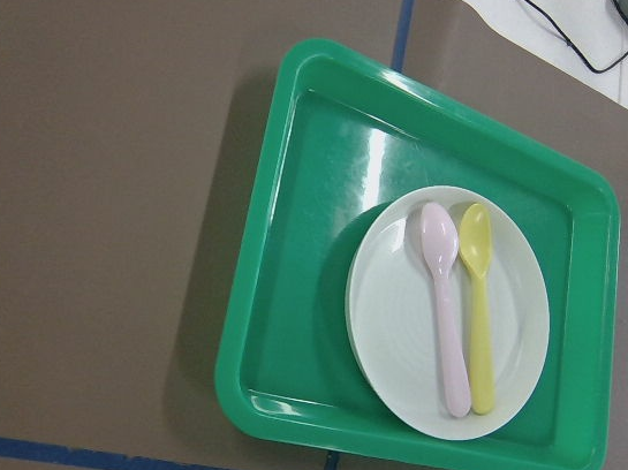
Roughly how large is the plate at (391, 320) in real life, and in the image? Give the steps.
Actual size: about 18.4 cm
Opposite edges: (447, 187), (447, 438)
Apparent size = 438 - 187 = 251 px
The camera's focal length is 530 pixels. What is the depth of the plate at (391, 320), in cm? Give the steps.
Depth = focal length * actual size / apparent size = 530 * 18.4 / 251 = 38.9 cm
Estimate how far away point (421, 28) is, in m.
0.43
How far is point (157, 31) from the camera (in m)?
0.35
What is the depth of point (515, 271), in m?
0.43
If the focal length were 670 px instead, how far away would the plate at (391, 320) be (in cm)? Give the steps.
Depth = focal length * actual size / apparent size = 670 * 18.4 / 251 = 49.1 cm
